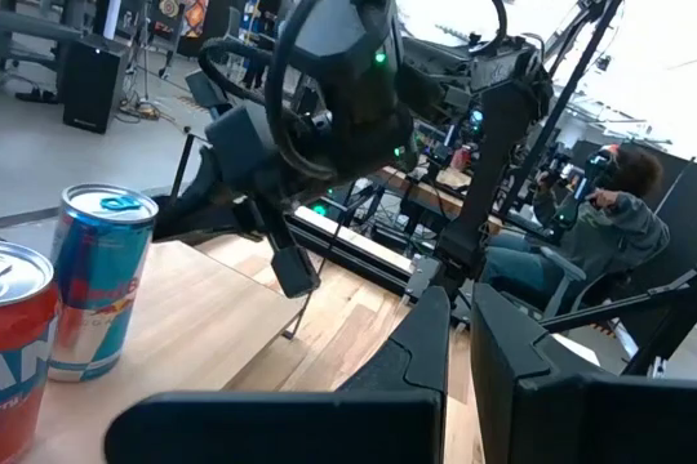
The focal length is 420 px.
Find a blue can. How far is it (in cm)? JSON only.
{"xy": [101, 284], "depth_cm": 26.5}
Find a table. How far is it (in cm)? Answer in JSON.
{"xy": [190, 316], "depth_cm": 41.2}
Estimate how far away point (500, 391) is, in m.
0.071
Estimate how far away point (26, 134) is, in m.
2.650
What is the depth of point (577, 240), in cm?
192.0
